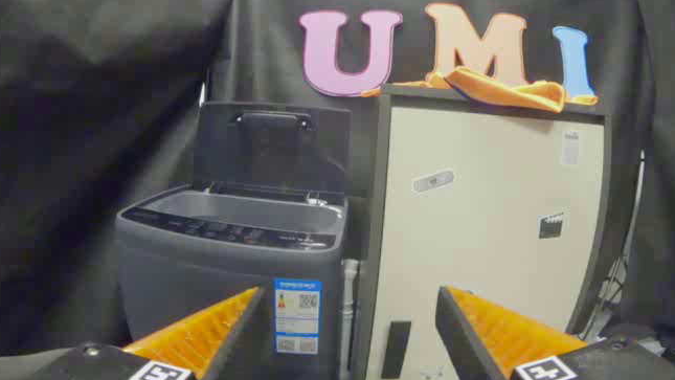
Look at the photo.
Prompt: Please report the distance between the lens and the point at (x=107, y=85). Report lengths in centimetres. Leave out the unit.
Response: 55.2

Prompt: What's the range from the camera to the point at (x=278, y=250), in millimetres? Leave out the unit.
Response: 400

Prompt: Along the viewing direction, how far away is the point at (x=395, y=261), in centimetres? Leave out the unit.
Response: 42.3

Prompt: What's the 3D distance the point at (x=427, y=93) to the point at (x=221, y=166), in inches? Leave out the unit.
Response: 19.6

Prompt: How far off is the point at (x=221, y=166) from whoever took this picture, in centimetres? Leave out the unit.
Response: 71.9

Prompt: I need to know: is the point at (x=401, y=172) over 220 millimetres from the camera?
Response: Yep.

